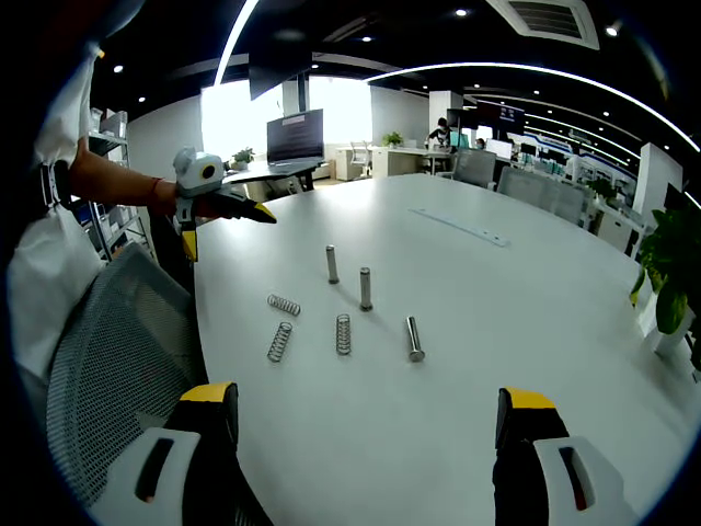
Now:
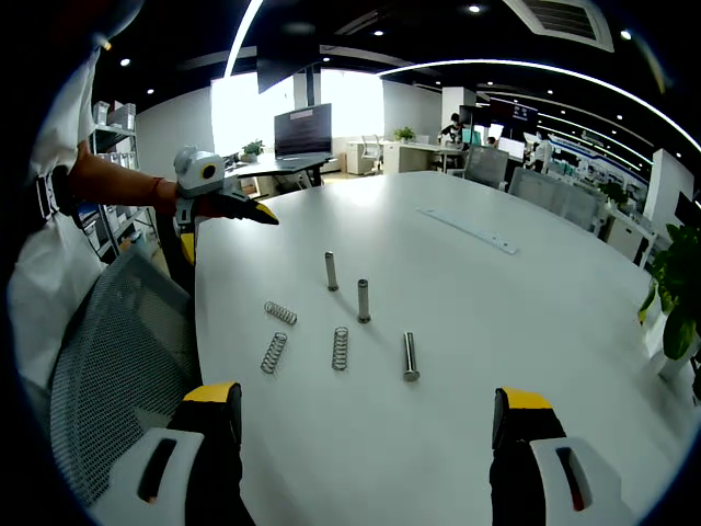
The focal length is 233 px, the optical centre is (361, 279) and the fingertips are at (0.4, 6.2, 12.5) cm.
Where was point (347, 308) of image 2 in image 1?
[349, 298]
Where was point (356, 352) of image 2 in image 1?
[359, 337]
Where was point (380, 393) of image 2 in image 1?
[386, 375]
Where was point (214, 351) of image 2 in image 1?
[218, 344]
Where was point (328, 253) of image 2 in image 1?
[329, 247]
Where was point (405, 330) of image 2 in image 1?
[407, 315]
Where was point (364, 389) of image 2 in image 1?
[368, 373]
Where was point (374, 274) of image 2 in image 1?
[372, 267]
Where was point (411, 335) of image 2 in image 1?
[413, 320]
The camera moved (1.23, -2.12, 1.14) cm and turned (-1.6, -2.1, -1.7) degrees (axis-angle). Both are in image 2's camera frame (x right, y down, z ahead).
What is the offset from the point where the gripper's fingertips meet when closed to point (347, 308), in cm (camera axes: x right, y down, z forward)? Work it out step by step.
Match in image 1: (349, 298)
Lens distortion: small
Without the rotation = (349, 298) rotated by (1.6, 2.1, 1.7) degrees = (357, 291)
Disparity in y = 291 − 308 = -17 px
Pixels from centre = 291 − 279 = 12 px
Depth = (focal length × move down − pixels from centre × move ahead) ÷ disparity = (233 × (-2.12) − 12 × 1.14) ÷ (-17) = (-493.96 − 13.68) ÷ (-17) = -507.64 ÷ (-17) = 29.9 cm
Right of the camera = (x − centre x) × depth ÷ focal length = (347 − 361) × 29.9 ÷ 233 = -1.8 cm
Down from the camera = (y − centre y) × depth ÷ focal length = (308 − 279) × 29.9 ÷ 233 = 3.7 cm
Offset = (right, down, depth) − fingertips = (-1.8, 3.7, 29.9) − (0.4, 6.2, 12.5) = (-2.2, -2.5, 17.4) cm
Between the fingers? no
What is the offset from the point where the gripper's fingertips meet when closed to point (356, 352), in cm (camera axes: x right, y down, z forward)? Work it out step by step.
Match in image 1: (359, 337)
Lens distortion: small
Without the rotation = (359, 337) rotated by (1.6, 2.1, 1.7) degrees = (366, 330)
Disparity in y = 330 − 352 = -22 px
Pixels from centre = 330 − 279 = 51 px
Depth = (focal length × move down − pixels from centre × move ahead) ÷ disparity = (233 × (-2.12) − 51 × 1.14) ÷ (-22) = (-493.96 − 58.14) ÷ (-22) = -552.1 ÷ (-22) = 25.1 cm
Right of the camera ≈ -0.5 cm
Down from the camera ≈ 8.1 cm
Offset = (right, down, depth) − fingertips = (-0.5, 8.1, 25.1) − (0.4, 6.2, 12.5) = (-0.9, 1.9, 12.6) cm
Between the fingers? no
